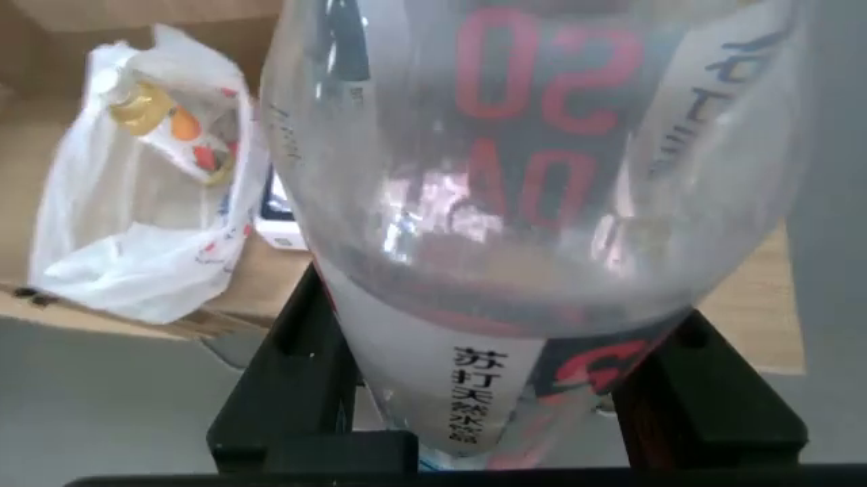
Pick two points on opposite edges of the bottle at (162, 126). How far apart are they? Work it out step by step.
Real size ≈ 5.7 cm
Opposite edges: (150, 144), (178, 104)
Apparent size = √((178 - 150)² + (144 - 104)²) = 49 px
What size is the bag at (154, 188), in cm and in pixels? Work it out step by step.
Real size ≈ 33.3 cm
Opposite edges: (112, 312), (203, 46)
Apparent size = √((203 - 112)² + (312 - 46)²) = 281 px
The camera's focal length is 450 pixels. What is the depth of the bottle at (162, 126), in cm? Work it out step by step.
Distance = focal length × real size / apparent size = 450 × 5.7 / 49 = 52.3 cm
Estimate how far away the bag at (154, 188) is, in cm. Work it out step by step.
Distance = focal length × real size / apparent size = 450 × 33.3 / 281 = 53.3 cm
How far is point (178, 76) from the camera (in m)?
0.55
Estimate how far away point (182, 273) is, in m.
0.51
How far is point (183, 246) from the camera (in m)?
0.48
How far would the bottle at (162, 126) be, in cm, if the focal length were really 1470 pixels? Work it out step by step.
Distance = focal length × real size / apparent size = 1470 × 5.7 / 49 = 171.0 cm
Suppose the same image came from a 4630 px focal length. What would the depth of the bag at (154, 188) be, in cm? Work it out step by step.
Distance = focal length × real size / apparent size = 4630 × 33.3 / 281 = 548.7 cm
